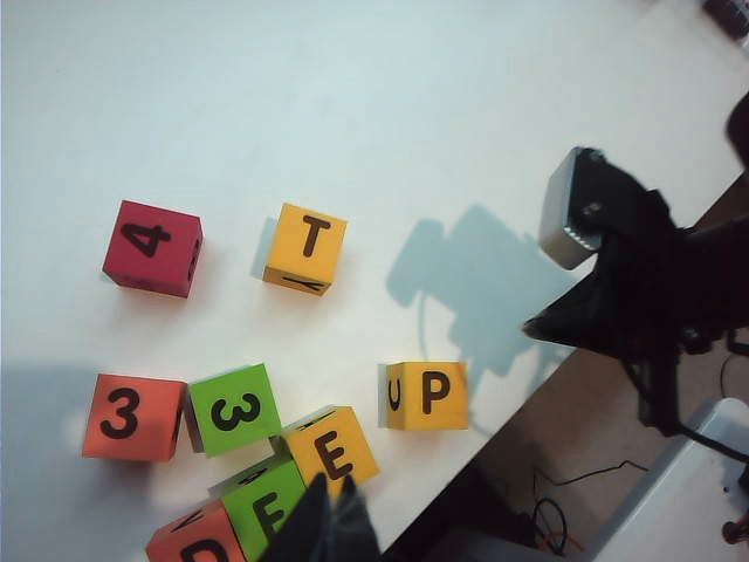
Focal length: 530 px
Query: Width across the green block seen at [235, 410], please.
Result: around 5.1 cm
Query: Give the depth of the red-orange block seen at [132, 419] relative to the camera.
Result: around 33.8 cm
